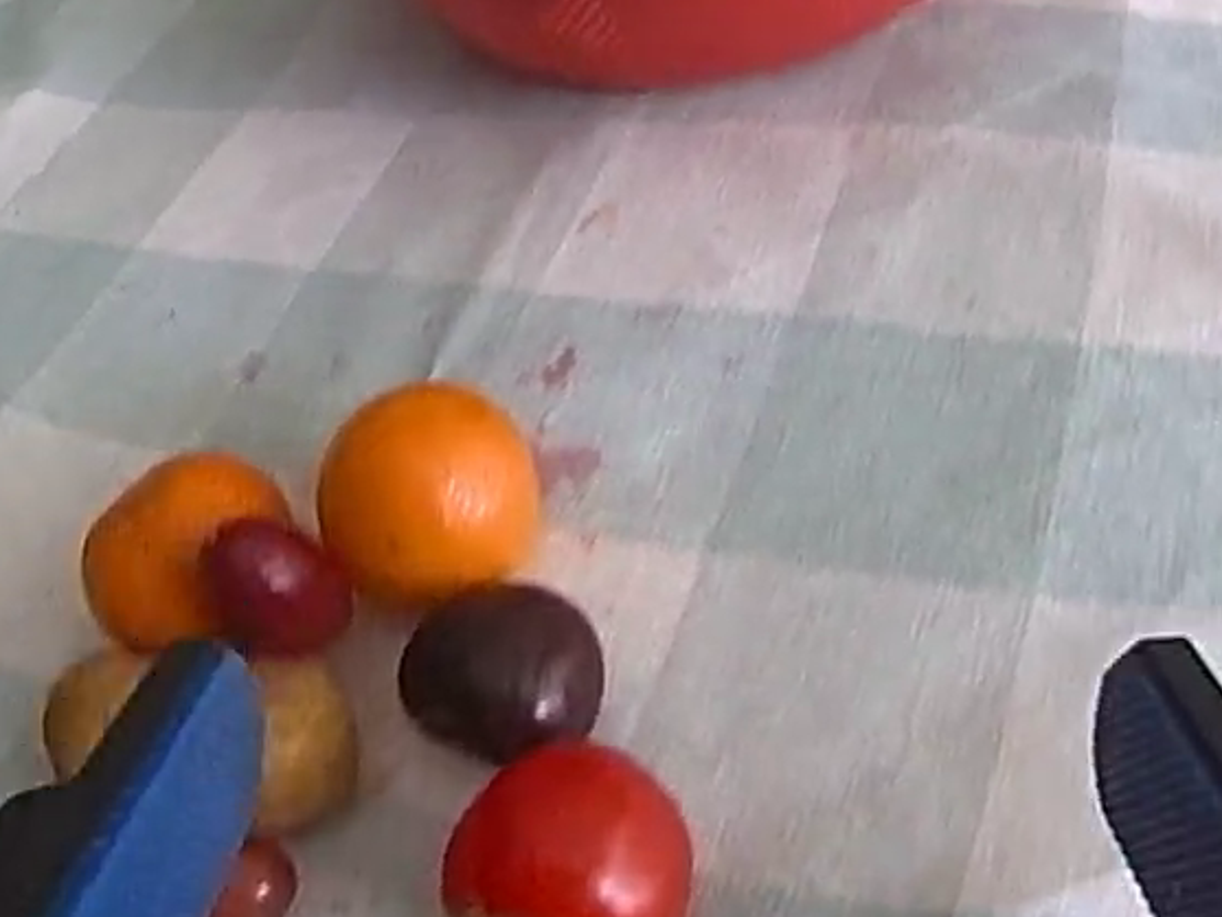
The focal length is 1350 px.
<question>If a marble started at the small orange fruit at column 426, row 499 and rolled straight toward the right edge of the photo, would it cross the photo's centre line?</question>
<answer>yes</answer>
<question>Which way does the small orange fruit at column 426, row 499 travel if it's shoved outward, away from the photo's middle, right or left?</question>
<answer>left</answer>
